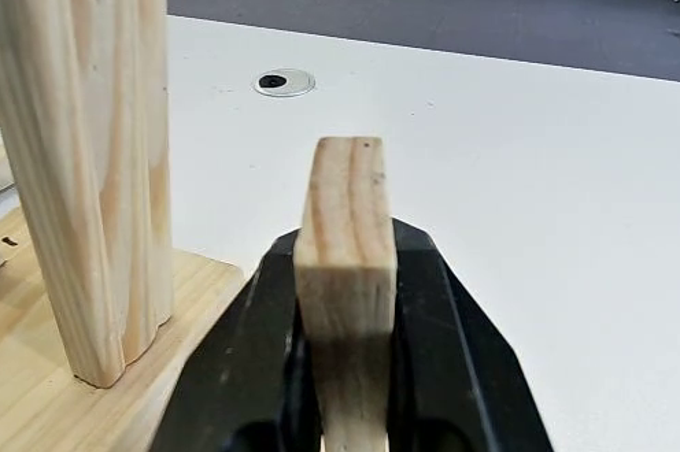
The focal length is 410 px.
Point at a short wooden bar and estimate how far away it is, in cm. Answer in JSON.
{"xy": [347, 234], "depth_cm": 6.0}
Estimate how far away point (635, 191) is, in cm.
25.1
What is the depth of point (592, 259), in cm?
21.5
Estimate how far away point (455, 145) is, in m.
0.284
